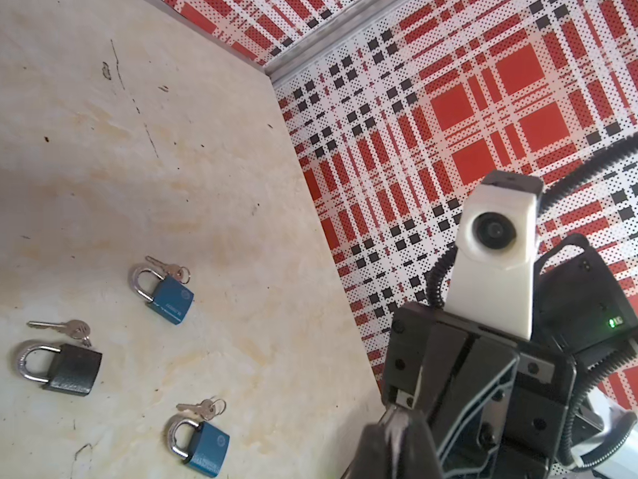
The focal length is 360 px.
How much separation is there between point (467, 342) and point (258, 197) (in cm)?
49.2

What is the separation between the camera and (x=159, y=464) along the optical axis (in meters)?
0.357

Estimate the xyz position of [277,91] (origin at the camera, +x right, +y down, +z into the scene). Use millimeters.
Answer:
(-87, -327, 892)

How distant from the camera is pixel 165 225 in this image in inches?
18.11

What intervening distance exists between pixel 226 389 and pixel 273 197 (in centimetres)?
31.7

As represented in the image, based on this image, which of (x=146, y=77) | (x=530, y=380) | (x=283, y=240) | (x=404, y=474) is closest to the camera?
(x=404, y=474)

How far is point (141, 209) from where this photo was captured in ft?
1.449

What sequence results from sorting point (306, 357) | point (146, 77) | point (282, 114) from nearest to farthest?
point (146, 77) → point (306, 357) → point (282, 114)

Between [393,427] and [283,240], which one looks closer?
[393,427]

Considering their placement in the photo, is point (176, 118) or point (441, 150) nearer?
point (176, 118)

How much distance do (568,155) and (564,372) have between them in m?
0.581

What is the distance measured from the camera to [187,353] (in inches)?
16.51

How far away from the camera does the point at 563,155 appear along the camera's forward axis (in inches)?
23.45

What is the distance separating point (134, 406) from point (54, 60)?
1.080 feet

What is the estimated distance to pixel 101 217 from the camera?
1.323ft

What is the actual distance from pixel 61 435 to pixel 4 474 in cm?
3.3

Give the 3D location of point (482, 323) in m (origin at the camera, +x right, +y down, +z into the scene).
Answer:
(0.095, 0.045, 0.195)

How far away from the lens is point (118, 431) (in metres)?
0.344

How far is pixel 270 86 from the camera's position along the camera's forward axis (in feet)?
2.643

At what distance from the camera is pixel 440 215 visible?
71.4cm

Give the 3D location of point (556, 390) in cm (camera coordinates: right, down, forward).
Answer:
(12.3, 7.3, 16.6)

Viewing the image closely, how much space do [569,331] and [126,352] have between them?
37.3 centimetres

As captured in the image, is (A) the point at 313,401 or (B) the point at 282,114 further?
(B) the point at 282,114
